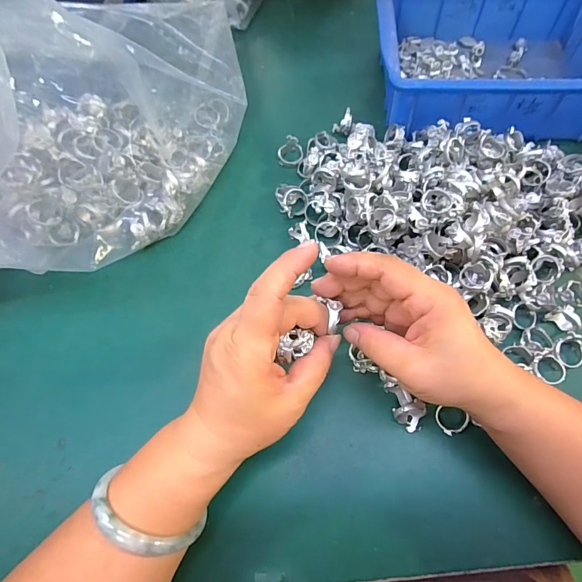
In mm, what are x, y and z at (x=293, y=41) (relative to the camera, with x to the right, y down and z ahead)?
(9, -304, 492)

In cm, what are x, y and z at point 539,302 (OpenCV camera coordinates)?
(21.4, 1.0, 29.9)

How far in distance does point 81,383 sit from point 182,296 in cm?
10.6

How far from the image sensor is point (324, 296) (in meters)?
0.250

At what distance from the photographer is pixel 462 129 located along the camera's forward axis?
1.156 feet

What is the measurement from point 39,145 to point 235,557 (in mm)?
360

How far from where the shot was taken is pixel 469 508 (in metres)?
0.251

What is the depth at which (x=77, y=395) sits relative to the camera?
323 mm

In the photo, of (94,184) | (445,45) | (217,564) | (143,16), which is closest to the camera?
(217,564)

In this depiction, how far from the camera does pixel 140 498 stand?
0.216 m

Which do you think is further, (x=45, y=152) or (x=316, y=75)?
(x=316, y=75)

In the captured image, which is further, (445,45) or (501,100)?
(445,45)

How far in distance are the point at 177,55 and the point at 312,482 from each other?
41.2 centimetres

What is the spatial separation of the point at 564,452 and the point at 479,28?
480 mm

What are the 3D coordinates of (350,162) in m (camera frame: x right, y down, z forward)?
(0.059, -0.118, 0.359)

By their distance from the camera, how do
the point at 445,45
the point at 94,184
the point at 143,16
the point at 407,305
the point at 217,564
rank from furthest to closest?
the point at 445,45 > the point at 143,16 > the point at 94,184 > the point at 217,564 > the point at 407,305

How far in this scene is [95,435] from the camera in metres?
0.310

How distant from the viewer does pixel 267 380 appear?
8.22 inches

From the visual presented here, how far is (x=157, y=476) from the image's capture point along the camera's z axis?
219 millimetres

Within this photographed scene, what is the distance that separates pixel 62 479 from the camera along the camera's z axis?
29.3cm

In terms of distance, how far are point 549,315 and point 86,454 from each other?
1.282 ft

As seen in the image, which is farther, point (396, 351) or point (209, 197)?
point (209, 197)

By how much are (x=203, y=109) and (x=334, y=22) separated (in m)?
0.228
